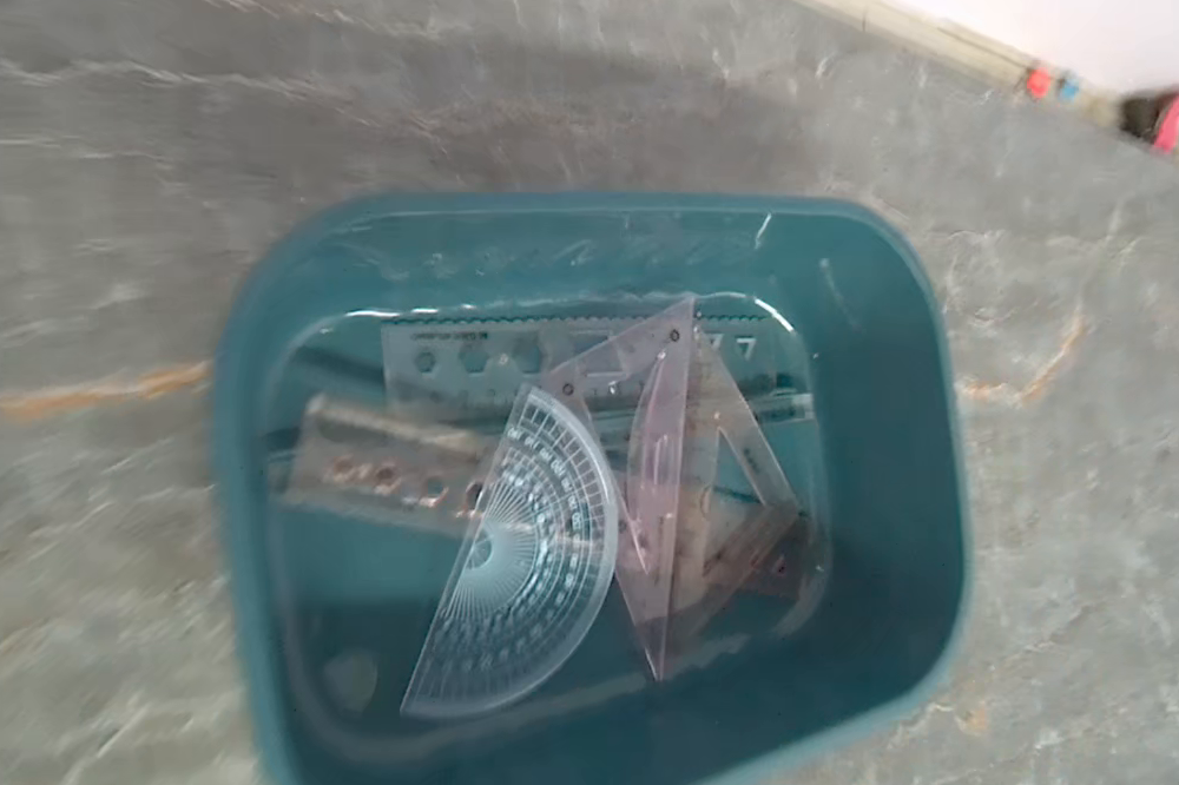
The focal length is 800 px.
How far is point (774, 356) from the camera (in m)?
0.329
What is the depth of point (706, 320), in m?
0.317
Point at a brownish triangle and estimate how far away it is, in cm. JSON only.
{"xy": [660, 482], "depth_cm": 30.7}
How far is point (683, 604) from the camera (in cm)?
30.8
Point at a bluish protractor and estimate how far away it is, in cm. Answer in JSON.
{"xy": [531, 559], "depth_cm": 28.0}
